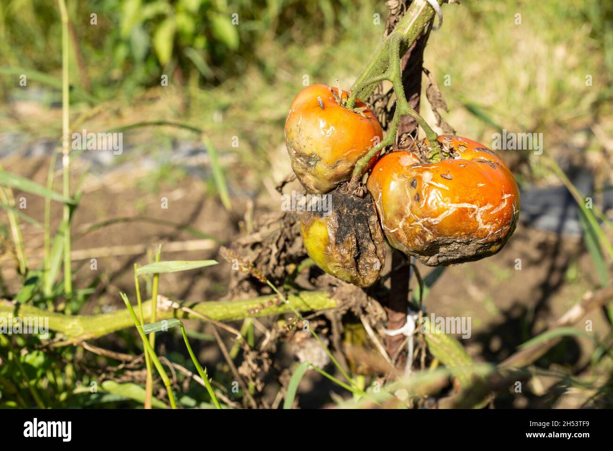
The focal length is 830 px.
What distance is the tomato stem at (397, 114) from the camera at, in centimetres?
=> 44.1 cm
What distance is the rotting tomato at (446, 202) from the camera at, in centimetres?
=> 43.5 cm
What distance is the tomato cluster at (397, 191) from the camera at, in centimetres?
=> 44.8 cm
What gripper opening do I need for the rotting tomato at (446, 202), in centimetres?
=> 7.9 cm
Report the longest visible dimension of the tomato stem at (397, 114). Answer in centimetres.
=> 8.3 cm
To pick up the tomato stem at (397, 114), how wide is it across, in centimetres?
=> 4.2 cm
